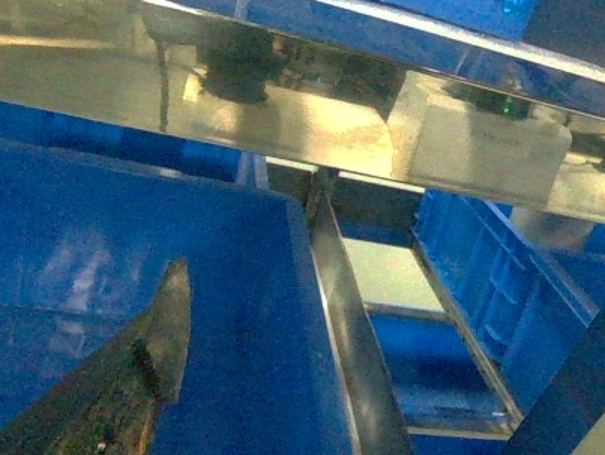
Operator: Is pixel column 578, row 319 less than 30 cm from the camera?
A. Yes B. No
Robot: B
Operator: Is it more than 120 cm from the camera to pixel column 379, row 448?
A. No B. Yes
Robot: A
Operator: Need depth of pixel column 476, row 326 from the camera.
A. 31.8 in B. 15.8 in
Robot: A
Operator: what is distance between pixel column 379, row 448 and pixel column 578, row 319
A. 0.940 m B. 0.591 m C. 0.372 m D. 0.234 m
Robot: D
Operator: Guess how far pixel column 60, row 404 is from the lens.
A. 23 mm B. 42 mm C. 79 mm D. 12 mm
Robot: C
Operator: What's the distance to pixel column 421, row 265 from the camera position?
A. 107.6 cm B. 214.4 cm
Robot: A
